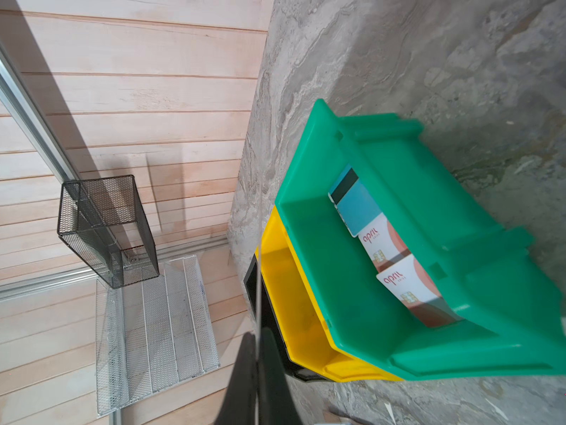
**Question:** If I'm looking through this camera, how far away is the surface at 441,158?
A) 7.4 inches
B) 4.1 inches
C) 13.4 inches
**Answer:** A)

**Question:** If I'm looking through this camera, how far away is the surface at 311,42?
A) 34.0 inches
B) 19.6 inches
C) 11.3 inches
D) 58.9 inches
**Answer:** C)

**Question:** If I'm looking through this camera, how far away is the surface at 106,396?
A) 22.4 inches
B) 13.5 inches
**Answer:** A)

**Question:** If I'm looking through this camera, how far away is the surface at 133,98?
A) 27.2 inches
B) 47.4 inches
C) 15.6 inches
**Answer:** C)

